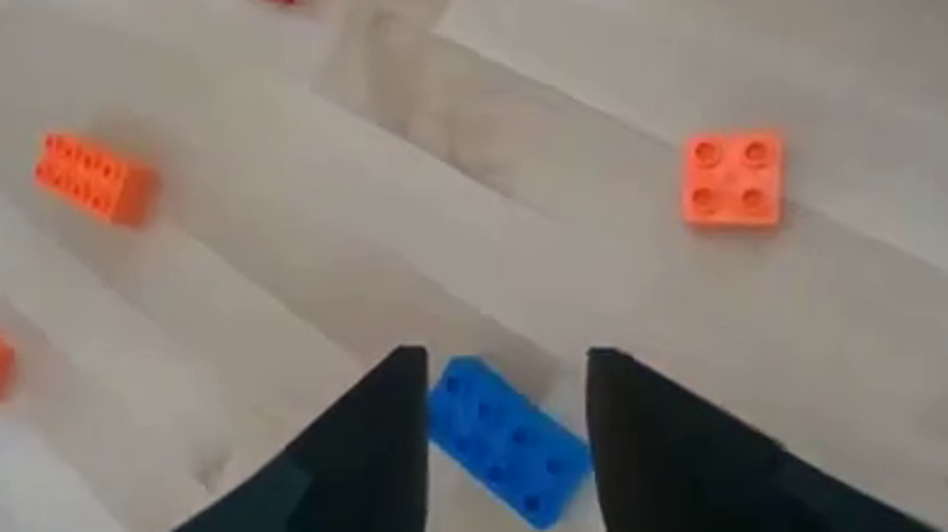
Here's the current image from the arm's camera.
From the camera's view, relative to the orange oblong block at (95,177), the orange square block at (729,180) is on the right.
In terms of distance from the viewer, the orange oblong block at (95,177) is, compared with the orange square block at (729,180), farther.
From the camera's view, relative to the orange square block at (729,180), the blue oblong block at (509,441) is on the left.
The way the blue oblong block at (509,441) must go, vertically in the frame, to land at the orange oblong block at (95,177) is up.
